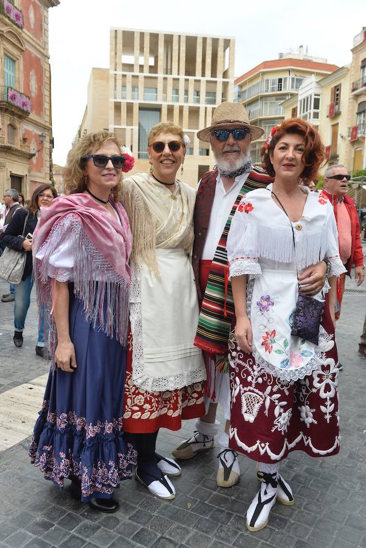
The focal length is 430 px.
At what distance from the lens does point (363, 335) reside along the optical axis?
552 centimetres

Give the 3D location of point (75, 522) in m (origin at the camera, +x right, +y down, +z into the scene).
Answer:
(-0.57, 1.33, 2.33)

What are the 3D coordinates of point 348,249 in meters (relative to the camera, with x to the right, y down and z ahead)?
(1.78, -0.27, 4.69)

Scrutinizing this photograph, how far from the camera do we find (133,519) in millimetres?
2373

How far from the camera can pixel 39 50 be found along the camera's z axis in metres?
25.8

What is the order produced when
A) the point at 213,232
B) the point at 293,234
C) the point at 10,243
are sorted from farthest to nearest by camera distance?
1. the point at 10,243
2. the point at 213,232
3. the point at 293,234

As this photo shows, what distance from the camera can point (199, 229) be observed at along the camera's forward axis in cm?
271

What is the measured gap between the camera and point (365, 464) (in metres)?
3.04

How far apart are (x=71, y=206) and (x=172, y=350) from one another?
3.19 feet

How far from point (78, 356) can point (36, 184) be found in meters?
26.6

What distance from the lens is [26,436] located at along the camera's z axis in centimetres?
323

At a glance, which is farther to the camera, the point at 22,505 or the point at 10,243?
the point at 10,243

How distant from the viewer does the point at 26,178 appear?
25328mm

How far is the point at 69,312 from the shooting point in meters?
2.38

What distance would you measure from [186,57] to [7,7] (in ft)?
99.6

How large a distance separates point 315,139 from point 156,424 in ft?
5.87

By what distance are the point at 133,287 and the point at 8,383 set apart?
250 cm

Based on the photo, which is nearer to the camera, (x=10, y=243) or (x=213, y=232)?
(x=213, y=232)

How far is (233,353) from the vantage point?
2393 mm

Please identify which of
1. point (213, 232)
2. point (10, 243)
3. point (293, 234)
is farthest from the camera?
point (10, 243)

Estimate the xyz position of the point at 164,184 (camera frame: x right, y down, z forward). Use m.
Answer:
(-0.12, -0.55, 2.65)

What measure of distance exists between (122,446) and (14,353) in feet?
10.6

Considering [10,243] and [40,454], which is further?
[10,243]
